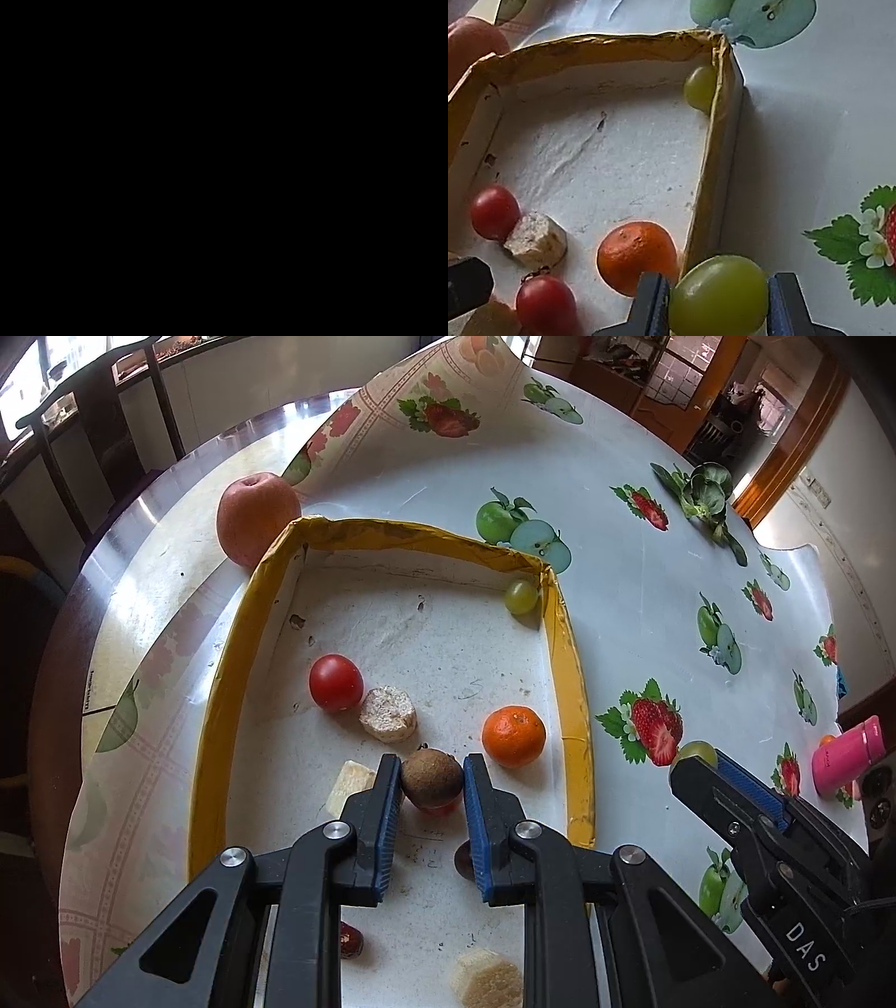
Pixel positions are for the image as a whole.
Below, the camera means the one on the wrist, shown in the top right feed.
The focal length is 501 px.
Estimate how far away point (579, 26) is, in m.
0.37
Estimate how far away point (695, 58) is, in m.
0.28
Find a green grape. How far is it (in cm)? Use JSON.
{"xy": [718, 303], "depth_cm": 11.0}
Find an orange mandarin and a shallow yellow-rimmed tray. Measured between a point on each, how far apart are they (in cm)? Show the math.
Orange mandarin: at (638, 255), depth ≈ 20.9 cm
Shallow yellow-rimmed tray: at (713, 169), depth ≈ 22.3 cm
Difference in the image plane ≈ 4.9 cm
Depth difference = 22.3 - 20.9 = 1.4 cm
Distance = √(difference in the image plane² + depth difference²) = √(4.9² + 1.4²) = 5.1 cm
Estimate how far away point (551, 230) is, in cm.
25.4
